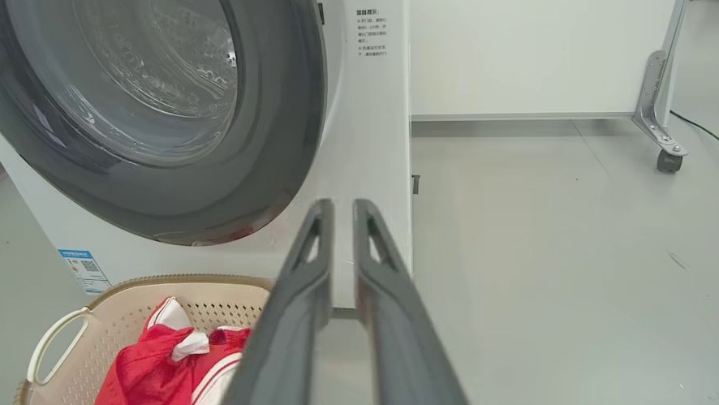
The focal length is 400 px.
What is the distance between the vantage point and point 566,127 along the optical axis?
1111mm

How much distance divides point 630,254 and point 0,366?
1.073m

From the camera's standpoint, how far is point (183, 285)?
52.4cm

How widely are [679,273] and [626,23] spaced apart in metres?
0.537

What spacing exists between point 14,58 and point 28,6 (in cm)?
6.3

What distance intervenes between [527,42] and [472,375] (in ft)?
2.423

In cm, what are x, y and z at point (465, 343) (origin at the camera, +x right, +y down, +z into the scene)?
(15.2, 20.5, 58.8)

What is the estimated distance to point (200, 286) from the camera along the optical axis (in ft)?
1.724

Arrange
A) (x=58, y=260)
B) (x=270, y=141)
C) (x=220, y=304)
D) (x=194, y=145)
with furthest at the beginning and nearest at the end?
(x=58, y=260), (x=220, y=304), (x=194, y=145), (x=270, y=141)

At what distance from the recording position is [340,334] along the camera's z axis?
60.2 centimetres

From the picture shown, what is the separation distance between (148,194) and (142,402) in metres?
0.239

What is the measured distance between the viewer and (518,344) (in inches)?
22.99

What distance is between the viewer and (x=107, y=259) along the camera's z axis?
0.588 m

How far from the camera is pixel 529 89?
0.988 metres

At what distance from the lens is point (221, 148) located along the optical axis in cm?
40.9

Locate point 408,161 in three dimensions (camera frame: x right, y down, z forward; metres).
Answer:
(0.054, -0.048, 0.459)

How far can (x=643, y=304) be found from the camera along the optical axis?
631mm

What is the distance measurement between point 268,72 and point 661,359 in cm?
62.4

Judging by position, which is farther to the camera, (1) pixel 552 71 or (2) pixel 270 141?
(1) pixel 552 71

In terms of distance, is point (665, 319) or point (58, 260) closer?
point (665, 319)

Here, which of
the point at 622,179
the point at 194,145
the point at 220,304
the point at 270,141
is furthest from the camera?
the point at 622,179

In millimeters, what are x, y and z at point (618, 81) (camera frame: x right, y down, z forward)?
(595, -280, 954)
